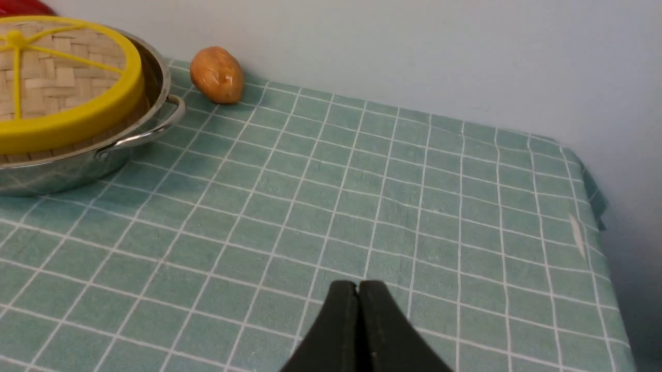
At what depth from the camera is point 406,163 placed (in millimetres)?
595

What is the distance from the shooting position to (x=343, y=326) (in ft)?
0.301

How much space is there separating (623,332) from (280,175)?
1.278 ft

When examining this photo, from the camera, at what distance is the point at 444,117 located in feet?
2.210

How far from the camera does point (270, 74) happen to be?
67.9 centimetres

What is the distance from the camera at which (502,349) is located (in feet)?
1.397

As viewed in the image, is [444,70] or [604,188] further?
[604,188]

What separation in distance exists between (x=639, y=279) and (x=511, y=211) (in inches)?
17.47

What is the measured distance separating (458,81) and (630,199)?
0.332 m

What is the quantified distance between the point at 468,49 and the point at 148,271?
45.9 centimetres

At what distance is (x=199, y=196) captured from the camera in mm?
512

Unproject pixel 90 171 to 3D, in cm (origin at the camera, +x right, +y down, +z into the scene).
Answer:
(-25.1, -2.3, 47.1)

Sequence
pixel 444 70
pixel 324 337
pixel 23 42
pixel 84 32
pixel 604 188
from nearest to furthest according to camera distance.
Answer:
pixel 324 337, pixel 23 42, pixel 84 32, pixel 444 70, pixel 604 188

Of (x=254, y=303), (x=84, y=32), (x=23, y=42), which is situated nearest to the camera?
(x=254, y=303)

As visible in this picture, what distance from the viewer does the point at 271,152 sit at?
0.577 meters

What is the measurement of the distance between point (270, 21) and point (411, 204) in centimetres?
31.0

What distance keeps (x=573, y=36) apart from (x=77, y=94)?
55.2 centimetres

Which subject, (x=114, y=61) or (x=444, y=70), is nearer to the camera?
(x=114, y=61)

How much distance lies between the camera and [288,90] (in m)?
0.671

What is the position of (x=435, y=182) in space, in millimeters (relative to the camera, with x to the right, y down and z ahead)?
(116, -15, 578)

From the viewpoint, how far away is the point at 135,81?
1.622 ft

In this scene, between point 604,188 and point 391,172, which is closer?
point 391,172

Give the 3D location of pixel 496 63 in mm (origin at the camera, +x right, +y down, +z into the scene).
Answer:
(201, -169, 607)
